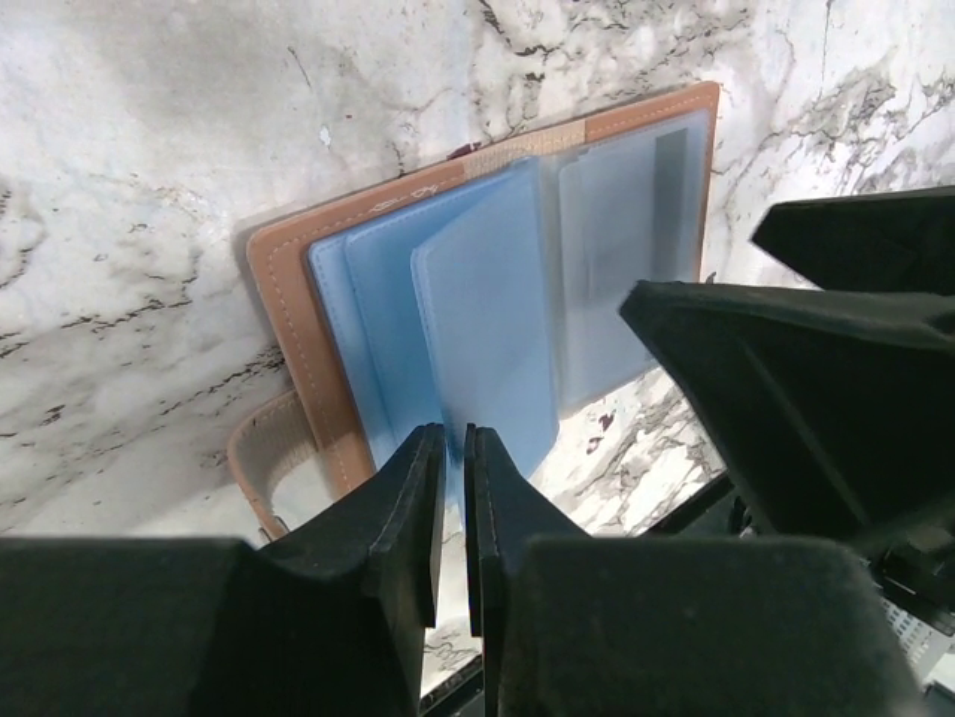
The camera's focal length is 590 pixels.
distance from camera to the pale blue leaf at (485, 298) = 6.0 inches
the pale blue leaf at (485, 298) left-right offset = Right by 0.3 inches
